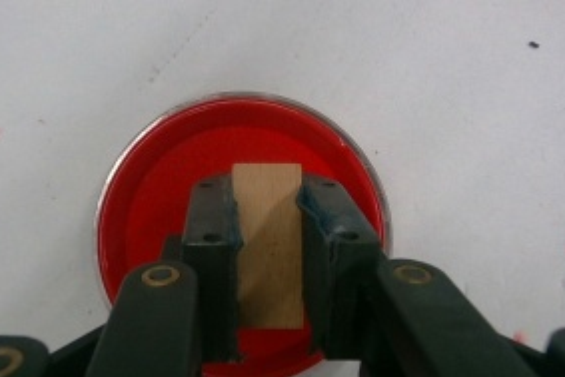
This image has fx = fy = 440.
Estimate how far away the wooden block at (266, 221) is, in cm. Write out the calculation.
True size ~ 3.8 cm
Edges: (266, 164), (268, 327)
Size in pixels = sqrt((268 - 266)**2 + (327 - 164)**2) = 163 px
Depth = focal length * true size / size in pixels = 440 * 3.8 / 163 = 10.3 cm
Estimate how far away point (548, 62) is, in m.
0.122
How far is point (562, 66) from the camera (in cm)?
12.2
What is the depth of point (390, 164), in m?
0.126
